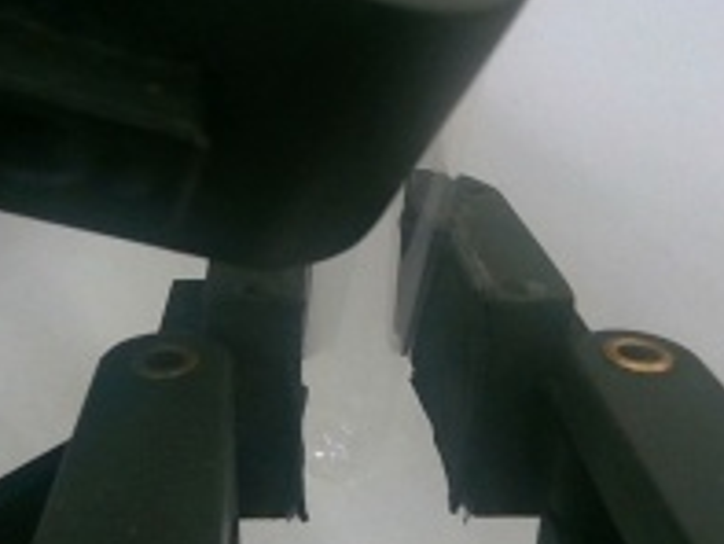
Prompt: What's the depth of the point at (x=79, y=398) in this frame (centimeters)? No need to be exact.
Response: 18 centimetres.

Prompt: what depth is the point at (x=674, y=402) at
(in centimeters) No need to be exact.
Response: 7 centimetres.

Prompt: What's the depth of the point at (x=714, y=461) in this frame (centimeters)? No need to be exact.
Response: 6 centimetres.

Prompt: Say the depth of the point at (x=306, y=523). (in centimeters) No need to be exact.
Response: 17 centimetres.

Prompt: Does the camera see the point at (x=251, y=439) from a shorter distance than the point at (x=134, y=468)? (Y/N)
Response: N.

